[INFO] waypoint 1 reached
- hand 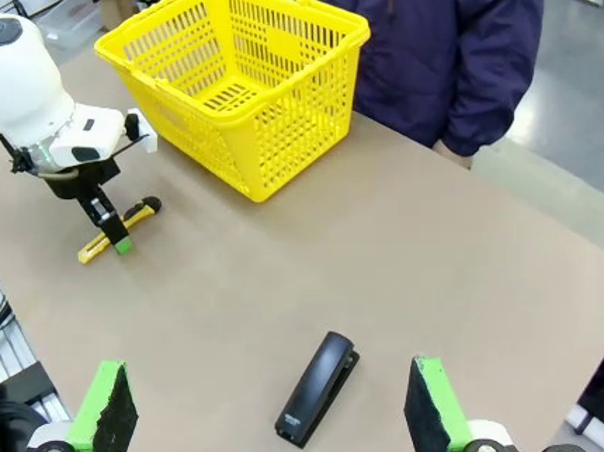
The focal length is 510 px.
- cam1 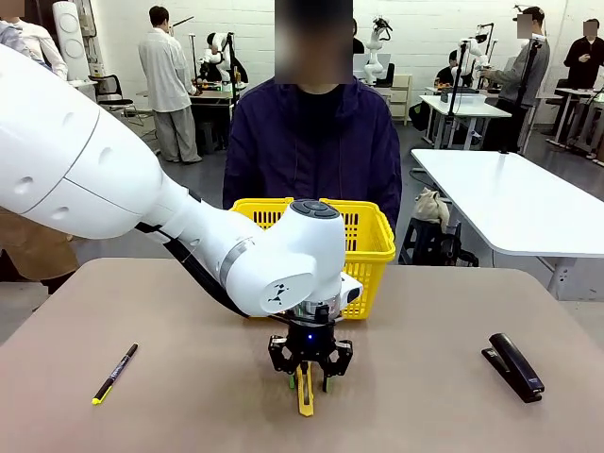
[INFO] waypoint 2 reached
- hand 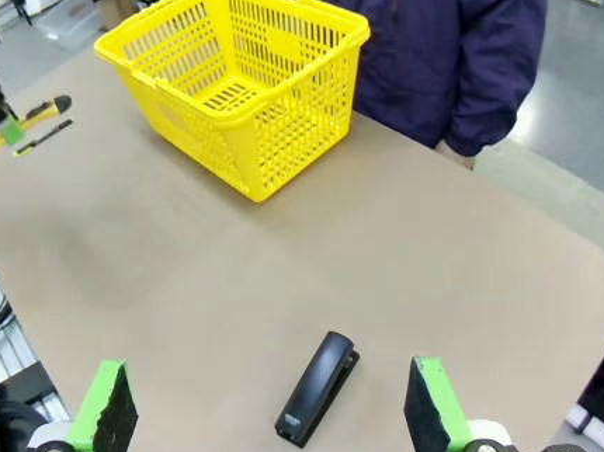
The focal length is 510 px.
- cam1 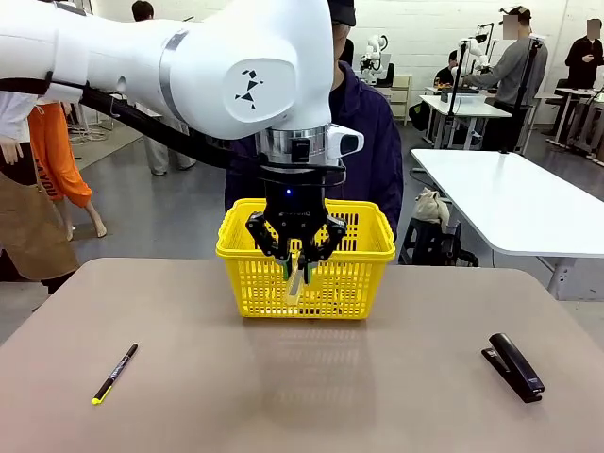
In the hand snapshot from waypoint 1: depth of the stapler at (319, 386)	48 cm
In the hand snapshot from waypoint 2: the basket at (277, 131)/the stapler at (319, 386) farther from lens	the basket
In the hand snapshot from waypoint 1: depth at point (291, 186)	72 cm
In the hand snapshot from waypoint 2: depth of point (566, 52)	234 cm
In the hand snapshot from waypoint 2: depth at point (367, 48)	74 cm
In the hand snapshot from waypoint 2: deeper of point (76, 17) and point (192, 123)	point (76, 17)
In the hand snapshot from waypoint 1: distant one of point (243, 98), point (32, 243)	point (243, 98)
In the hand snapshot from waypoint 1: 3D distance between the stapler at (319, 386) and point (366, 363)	8 cm
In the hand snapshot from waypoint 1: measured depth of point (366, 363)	54 cm
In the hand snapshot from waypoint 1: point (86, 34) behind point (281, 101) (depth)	248 cm
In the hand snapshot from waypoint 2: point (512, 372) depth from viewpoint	50 cm
